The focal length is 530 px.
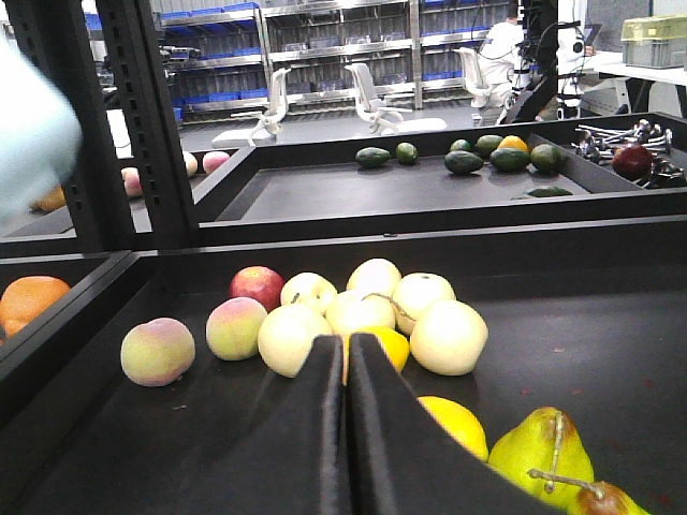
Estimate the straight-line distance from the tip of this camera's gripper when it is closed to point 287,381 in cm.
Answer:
50.7

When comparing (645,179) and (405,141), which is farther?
(405,141)

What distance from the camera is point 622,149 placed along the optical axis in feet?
3.791

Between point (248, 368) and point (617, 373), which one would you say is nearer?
point (617, 373)

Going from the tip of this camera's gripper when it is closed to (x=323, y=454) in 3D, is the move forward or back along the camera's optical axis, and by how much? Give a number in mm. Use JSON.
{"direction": "back", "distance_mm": 49}

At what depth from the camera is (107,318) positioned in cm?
73.6

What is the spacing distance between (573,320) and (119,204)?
2.385 ft

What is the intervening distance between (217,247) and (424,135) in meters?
0.883

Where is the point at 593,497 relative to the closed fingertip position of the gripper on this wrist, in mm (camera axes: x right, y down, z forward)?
(150, 124, 201)

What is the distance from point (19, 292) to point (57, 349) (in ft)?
0.492

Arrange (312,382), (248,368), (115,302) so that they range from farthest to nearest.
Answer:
(115,302) > (248,368) > (312,382)

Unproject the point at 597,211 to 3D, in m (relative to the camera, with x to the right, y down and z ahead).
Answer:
(0.414, -0.048, 0.867)

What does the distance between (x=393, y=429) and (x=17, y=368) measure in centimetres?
60.1

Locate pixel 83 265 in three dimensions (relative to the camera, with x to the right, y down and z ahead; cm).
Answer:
(-41.5, 3.9, 86.0)

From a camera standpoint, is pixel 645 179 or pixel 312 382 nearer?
pixel 312 382

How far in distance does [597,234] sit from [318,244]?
1.330 feet

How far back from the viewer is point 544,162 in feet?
4.129

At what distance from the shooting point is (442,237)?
78.8 centimetres

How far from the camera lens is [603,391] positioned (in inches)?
21.09

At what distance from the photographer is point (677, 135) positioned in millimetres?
1353

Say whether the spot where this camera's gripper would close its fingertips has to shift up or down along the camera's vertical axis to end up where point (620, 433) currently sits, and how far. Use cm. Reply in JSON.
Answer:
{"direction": "down", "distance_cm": 14.2}

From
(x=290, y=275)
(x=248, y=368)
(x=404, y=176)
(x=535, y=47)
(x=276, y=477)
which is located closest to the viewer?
(x=276, y=477)

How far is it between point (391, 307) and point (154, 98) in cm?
48.1

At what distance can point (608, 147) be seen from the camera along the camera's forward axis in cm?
133.7

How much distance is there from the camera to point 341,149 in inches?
61.96

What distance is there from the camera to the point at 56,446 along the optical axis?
54.0 cm

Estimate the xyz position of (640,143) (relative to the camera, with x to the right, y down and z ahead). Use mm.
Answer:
(752, -249, 1349)
